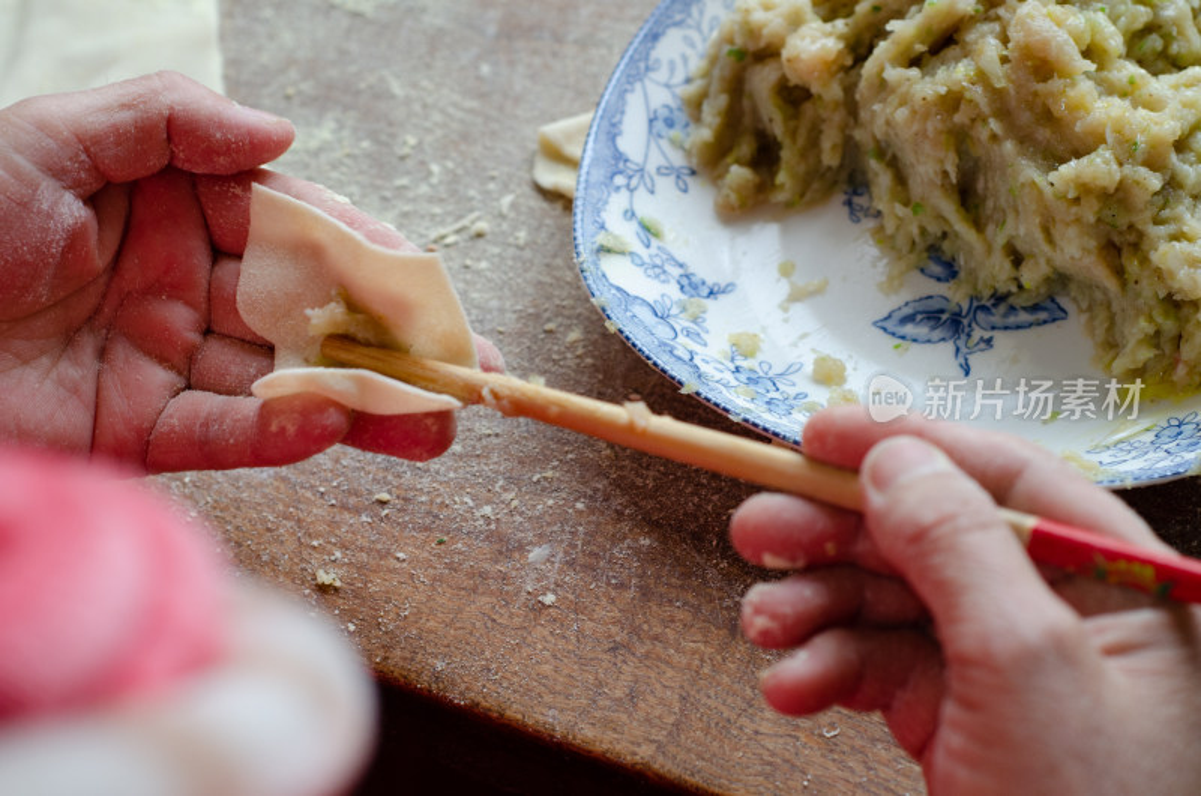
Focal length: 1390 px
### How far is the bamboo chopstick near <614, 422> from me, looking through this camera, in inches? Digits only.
12.9

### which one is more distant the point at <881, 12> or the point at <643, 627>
point at <881, 12>

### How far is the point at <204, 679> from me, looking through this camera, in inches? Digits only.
8.0

